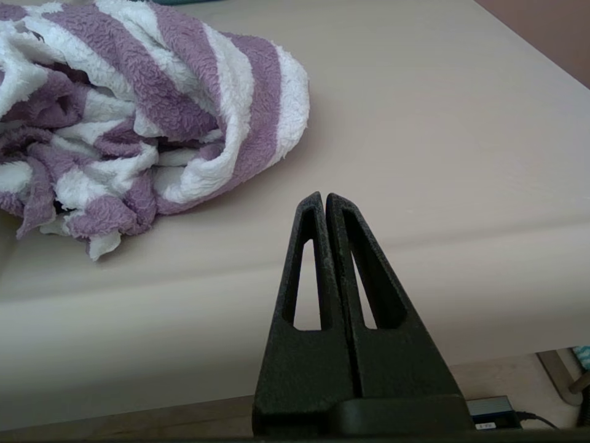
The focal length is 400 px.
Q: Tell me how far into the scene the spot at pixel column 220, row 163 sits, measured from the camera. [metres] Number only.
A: 0.196
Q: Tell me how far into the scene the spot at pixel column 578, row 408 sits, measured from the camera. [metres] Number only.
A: 0.943
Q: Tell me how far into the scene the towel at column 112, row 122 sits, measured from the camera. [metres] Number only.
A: 0.215
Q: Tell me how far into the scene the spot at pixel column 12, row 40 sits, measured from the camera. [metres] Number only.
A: 0.186
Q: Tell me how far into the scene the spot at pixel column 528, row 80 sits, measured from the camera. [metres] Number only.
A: 0.289
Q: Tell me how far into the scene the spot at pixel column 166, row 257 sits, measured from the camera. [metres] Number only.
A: 0.206
